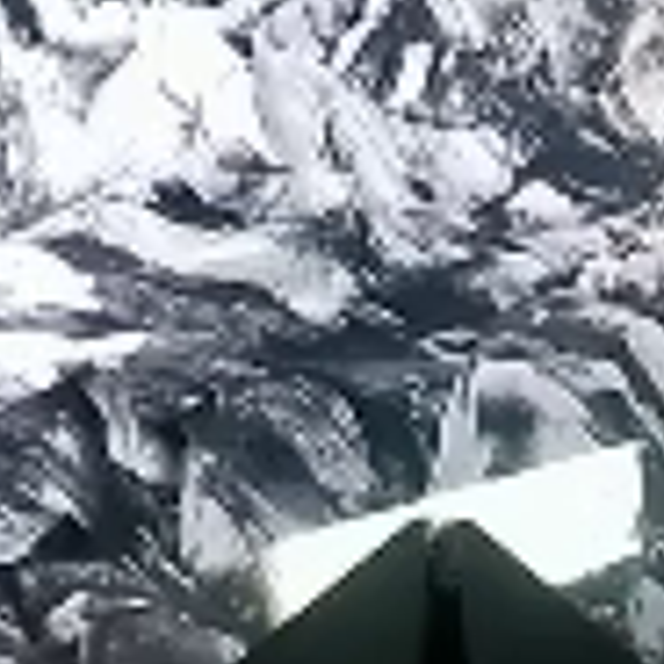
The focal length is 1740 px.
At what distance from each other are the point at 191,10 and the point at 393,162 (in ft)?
0.263

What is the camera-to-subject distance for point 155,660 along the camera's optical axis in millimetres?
475

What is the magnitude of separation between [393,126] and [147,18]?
8.8 cm

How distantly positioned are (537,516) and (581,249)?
0.301 ft

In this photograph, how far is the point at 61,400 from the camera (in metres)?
0.467

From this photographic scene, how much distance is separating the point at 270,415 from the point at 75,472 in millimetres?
64

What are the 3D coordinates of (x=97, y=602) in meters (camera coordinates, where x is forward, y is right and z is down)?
(0.467, -0.062, 0.072)

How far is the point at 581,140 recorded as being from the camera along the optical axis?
0.586m

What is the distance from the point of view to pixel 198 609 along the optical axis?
48.5 cm

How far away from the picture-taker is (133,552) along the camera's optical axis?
47.5 cm

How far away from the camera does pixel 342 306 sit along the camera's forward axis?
523 millimetres

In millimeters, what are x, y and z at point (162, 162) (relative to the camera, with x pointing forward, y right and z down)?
(494, -48, -48)

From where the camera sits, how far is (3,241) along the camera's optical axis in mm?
463

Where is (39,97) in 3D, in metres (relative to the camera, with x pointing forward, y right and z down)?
(0.475, -0.080, -0.064)

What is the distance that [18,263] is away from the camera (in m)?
0.464

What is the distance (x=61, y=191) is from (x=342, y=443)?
0.113 meters

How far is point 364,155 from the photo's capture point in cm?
53.4

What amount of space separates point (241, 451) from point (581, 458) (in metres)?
0.131
